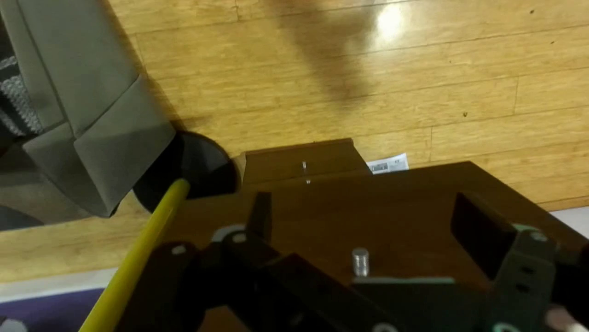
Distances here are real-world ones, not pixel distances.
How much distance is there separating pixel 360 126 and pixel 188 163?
23.55 inches

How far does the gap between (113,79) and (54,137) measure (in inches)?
9.22

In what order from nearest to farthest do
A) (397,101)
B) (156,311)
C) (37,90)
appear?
(156,311)
(37,90)
(397,101)

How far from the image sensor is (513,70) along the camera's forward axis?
1143 mm

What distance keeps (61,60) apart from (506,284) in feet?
3.674

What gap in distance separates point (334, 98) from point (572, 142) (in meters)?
0.933

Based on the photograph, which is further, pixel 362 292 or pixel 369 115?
pixel 369 115

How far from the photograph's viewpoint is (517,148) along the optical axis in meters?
1.265

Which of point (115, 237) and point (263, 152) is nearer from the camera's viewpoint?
point (263, 152)

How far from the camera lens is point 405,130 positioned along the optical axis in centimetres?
119.7

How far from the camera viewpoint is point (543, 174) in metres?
1.320

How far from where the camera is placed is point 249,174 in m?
0.993

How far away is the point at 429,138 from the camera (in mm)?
1219

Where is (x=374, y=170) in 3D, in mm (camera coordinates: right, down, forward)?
(285, 12, 1248)

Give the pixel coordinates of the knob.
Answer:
[360, 262]

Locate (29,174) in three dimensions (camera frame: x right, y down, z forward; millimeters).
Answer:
(-894, 23, 1131)

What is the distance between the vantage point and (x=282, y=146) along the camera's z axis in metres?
1.179

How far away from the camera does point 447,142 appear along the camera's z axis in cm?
123.0
